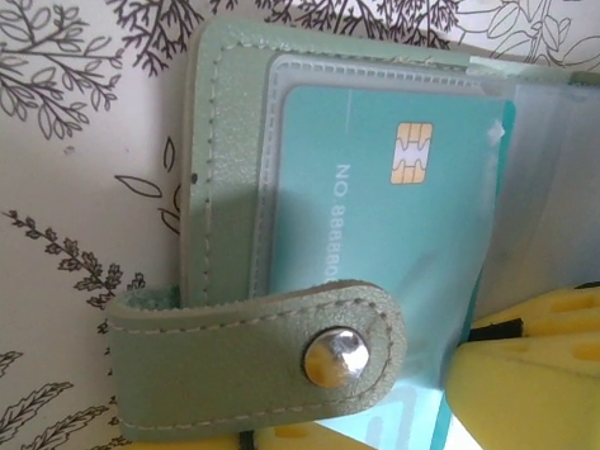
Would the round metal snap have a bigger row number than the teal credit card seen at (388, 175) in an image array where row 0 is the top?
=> yes
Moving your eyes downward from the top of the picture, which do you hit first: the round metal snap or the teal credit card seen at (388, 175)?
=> the teal credit card
